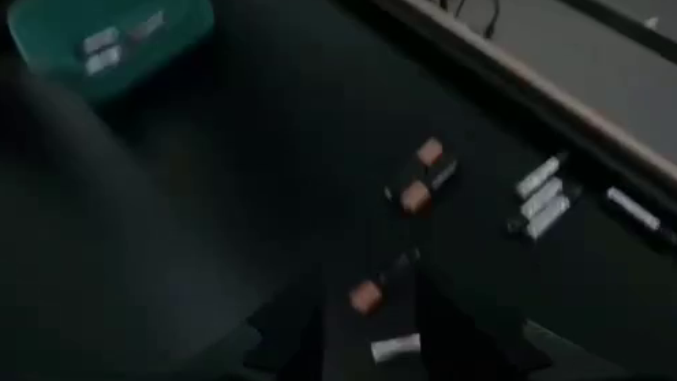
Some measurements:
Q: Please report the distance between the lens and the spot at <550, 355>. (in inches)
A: 2.4 inches
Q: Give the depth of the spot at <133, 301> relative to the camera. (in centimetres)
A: 29.1 centimetres
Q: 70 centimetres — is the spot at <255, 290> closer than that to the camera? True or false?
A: True
